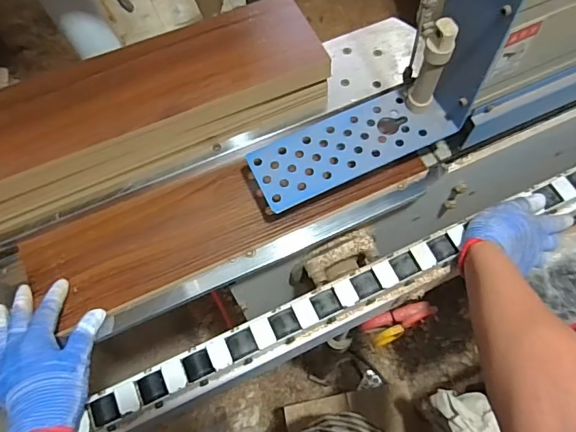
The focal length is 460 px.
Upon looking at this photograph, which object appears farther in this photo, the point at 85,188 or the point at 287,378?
the point at 287,378

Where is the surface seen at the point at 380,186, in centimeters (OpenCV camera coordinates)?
(11.1, -3.5, 55.1)

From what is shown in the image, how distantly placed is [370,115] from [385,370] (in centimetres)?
103.5

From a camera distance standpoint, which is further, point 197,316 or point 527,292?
point 197,316

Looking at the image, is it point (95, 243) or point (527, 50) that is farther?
point (95, 243)

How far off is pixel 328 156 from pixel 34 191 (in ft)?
1.041

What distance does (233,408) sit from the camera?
133.5 centimetres

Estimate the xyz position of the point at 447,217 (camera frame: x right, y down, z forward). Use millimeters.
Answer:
(260, 3, 744)

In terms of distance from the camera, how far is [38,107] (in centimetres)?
47.2

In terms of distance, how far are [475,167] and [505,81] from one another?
251 millimetres

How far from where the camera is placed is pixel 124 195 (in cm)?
54.9

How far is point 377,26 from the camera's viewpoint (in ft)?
2.072

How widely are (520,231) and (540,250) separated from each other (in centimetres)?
4.1

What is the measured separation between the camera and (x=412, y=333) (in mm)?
1353

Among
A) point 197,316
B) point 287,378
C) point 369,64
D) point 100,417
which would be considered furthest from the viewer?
point 197,316

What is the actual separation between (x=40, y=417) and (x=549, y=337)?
0.428 meters

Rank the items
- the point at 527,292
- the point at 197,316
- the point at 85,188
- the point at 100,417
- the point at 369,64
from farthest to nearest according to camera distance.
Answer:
1. the point at 197,316
2. the point at 369,64
3. the point at 85,188
4. the point at 100,417
5. the point at 527,292

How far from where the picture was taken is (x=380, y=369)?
4.463ft

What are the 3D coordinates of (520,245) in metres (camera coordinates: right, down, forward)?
(0.256, 0.032, 0.501)

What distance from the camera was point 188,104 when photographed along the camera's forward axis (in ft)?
1.634

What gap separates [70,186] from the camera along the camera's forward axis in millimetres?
513

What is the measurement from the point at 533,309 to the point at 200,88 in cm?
38.9

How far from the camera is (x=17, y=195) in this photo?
0.494m
